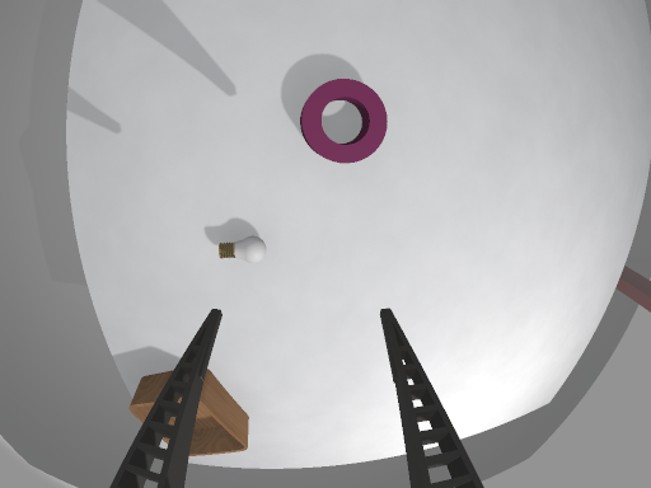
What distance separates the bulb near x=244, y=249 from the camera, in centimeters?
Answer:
That's 19.5 cm.
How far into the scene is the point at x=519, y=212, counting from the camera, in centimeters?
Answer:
About 24.1 cm from the camera.
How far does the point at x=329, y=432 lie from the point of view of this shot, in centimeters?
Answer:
Somewhere near 32.5 cm.
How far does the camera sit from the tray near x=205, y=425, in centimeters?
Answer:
Approximately 28.6 cm.
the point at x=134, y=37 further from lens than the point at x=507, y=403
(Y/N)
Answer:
N
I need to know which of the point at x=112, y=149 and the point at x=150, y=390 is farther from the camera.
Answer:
The point at x=150, y=390 is farther.
